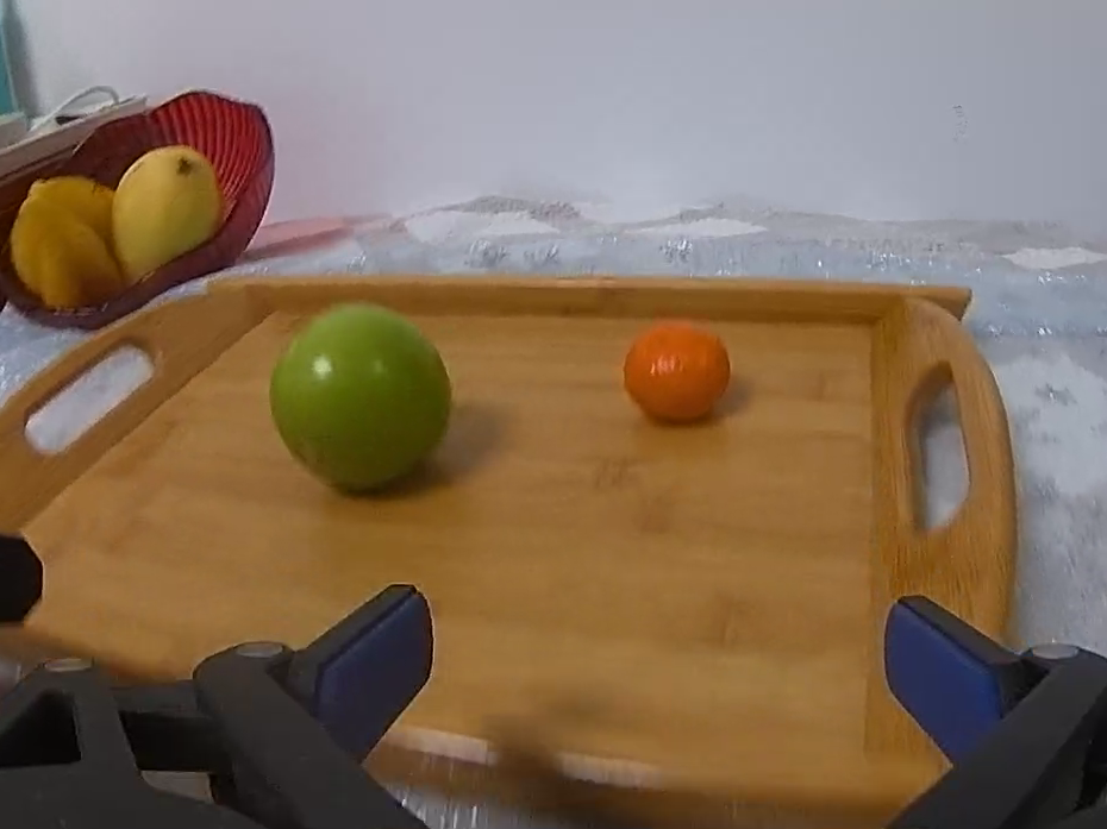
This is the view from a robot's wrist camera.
Input: Dragging the mouse pointer from the green apple at (358,396) to the small orange at (677,371) in this image, which way would it move, right or left?
Output: right
Input: Name the side of the small orange at (677,371) where the green apple at (358,396) is, left or right.
Output: left
Input: Taking min over x of the image's centre point and the red bowl at (242,152), which would be picked, the object or the centre?
Output: the object
